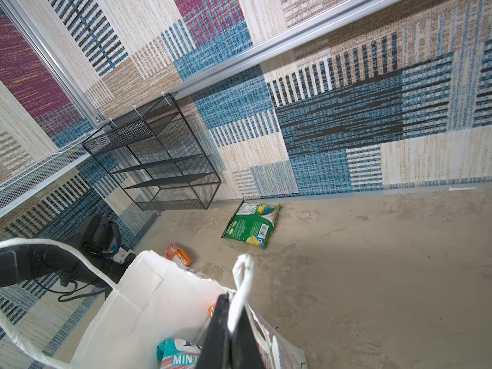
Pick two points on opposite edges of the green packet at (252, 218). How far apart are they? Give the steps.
Actual span ≈ 11.0 cm
Edge pixels: (246, 242), (256, 204)
Span in pixels = sqrt((256 - 246)^2 + (242 - 204)^2) = 39 px
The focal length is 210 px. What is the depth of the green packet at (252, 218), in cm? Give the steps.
Distance from the camera = focal length * actual span / span in pixels = 210 * 11.0 / 39 = 59.2 cm
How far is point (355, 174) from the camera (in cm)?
55.6
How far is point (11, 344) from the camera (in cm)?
57.8
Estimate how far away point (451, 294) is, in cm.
32.4
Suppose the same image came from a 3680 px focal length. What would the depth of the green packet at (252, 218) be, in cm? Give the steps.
Distance from the camera = focal length * actual span / span in pixels = 3680 * 11.0 / 39 = 1037.9 cm
